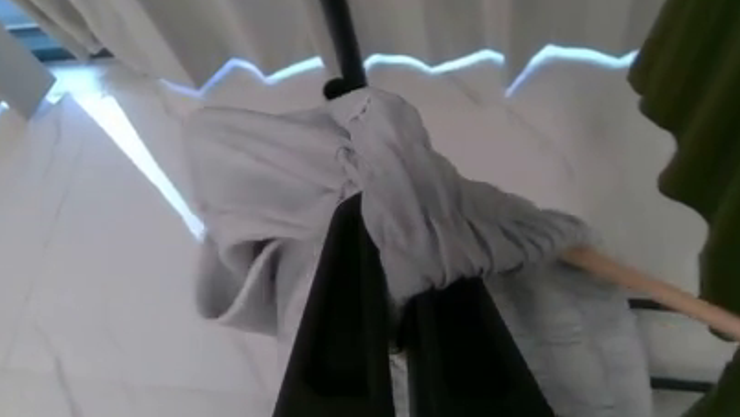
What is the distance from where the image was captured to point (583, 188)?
1275 millimetres

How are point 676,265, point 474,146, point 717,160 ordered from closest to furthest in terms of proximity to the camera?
point 717,160, point 676,265, point 474,146

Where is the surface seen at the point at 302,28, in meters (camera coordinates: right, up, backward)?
(-0.162, 0.426, -1.416)

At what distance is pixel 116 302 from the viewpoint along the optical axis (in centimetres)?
133.2

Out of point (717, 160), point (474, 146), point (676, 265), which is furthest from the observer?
point (474, 146)

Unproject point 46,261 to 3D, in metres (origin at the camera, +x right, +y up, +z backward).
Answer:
(-0.796, -0.131, -1.413)

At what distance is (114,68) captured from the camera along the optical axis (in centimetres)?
166.8

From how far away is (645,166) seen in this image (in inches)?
50.07

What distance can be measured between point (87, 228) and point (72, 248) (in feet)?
0.199

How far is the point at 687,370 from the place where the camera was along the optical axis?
3.532ft

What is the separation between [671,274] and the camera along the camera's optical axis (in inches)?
45.62

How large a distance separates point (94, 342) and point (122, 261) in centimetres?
19.8

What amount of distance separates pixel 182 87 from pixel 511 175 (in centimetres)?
89.5

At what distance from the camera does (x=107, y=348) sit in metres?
1.280

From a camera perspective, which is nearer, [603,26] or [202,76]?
[603,26]

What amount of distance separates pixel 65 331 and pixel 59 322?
0.096ft

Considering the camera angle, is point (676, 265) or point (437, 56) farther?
point (437, 56)

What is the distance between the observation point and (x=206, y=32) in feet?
4.780

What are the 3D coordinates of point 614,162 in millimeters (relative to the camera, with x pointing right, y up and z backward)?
(512, 96, -1287)

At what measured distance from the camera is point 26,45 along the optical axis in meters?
1.661

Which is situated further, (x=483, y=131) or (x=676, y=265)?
(x=483, y=131)

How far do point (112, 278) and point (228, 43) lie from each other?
648 mm

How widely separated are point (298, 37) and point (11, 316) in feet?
3.153
